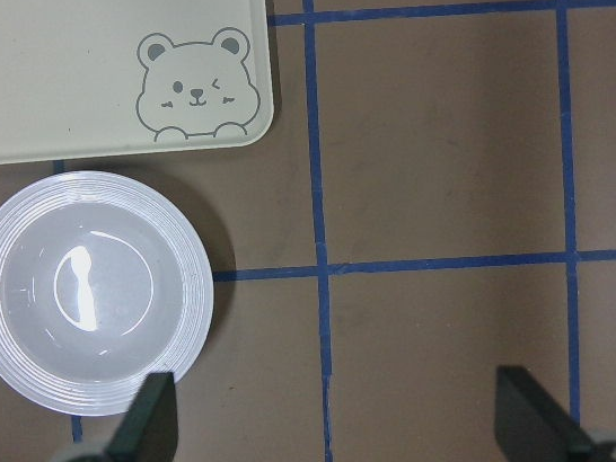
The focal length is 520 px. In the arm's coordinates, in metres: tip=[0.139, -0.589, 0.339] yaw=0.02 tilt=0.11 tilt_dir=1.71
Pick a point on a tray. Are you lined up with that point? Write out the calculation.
Tray: pixel (89, 38)
Spot straight below the gripper: (312, 259)
Offset right in the picture ≈ -0.206 m
Offset up in the picture ≈ 0.210 m
Picture right, in the arm's axes = (cos(yaw), sin(yaw)) = (cos(0.02), sin(0.02)) = (1.000, 0.020)
Picture up, in the arm's axes = (-sin(yaw), cos(yaw)) = (-0.020, 1.000)
Move = offset right × picture right + offset up × picture up = -0.206 × (1.000, 0.020) + 0.210 × (-0.020, 1.000) = (-0.210, 0.206) m
Goal = tip + move = (0.139, -0.589) + (-0.210, 0.206) = (-0.071, -0.383) m
Distance to move = √((-0.210)² + 0.206²) = 0.294 m
Lined up (within 0.02 m)? 0.294 ≥ 0.02, so no
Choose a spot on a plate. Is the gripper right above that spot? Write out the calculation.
Plate: pixel (91, 282)
Spot straight below the gripper: (312, 259)
Offset right in the picture ≈ -0.210 m
Offset up in the picture ≈ -0.018 m
Picture right, in the arm's axes = (cos(yaw), sin(yaw)) = (cos(0.02), sin(0.02)) = (1.000, 0.020)
Picture up, in the arm's axes = (-sin(yaw), cos(yaw)) = (-0.020, 1.000)
Move = offset right × picture right + offset up × picture up = -0.210 × (1.000, 0.020) + (-0.018) × (-0.020, 1.000) = (-0.210, -0.022) m
Goal = tip + move = (0.139, -0.589) + (-0.210, -0.022) = (-0.071, -0.611) m
Distance to move = √((-0.210)² + (-0.022)²) = 0.211 m
Lined up (within 0.02 m)? 0.211 ≥ 0.02, so no
